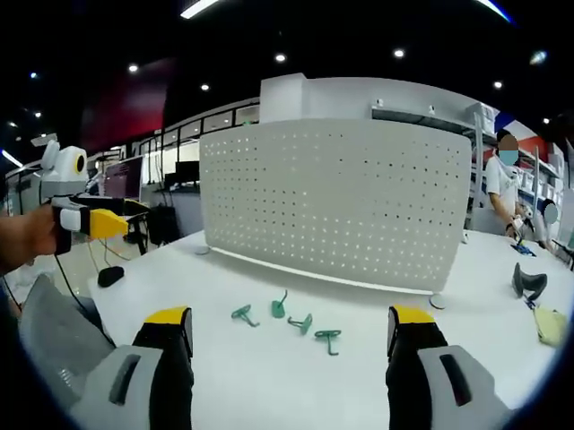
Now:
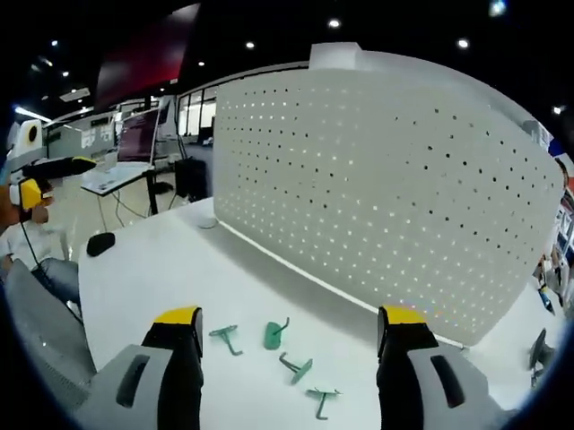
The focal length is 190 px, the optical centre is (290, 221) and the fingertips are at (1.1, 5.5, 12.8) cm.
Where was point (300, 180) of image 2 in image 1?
[274, 201]
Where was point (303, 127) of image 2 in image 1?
[267, 163]
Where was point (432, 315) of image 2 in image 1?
[402, 275]
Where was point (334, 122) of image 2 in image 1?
[290, 157]
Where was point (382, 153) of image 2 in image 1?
[331, 172]
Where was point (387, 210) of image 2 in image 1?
[347, 209]
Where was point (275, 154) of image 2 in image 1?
[253, 186]
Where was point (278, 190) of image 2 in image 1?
[259, 212]
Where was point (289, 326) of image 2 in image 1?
[287, 297]
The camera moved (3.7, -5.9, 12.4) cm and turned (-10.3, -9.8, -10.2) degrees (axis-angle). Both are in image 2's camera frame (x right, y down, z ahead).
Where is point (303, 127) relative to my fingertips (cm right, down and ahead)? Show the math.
In image 1: (267, 163)
Lens distortion: too large to triangulate
Depth by eye ≈ 27.0 cm
Right of the camera ≈ 2.1 cm
Down from the camera ≈ -14.7 cm
Offset = (right, down, depth) - fingertips = (2.1, -14.7, 27.0) - (1.1, 5.5, 12.8) = (1.0, -20.2, 14.2) cm
Would closing now pinch that exact spot? no
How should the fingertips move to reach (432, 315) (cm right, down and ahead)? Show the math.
In image 1: (402, 275)
Lens distortion: too large to triangulate
Depth by eye ≈ 22.2 cm
Right of the camera ≈ 24.0 cm
Down from the camera ≈ 15.9 cm
Offset = (right, down, depth) - fingertips = (24.0, 15.9, 22.2) - (1.1, 5.5, 12.8) = (22.9, 10.4, 9.4) cm
Would closing now pinch that exact spot? no
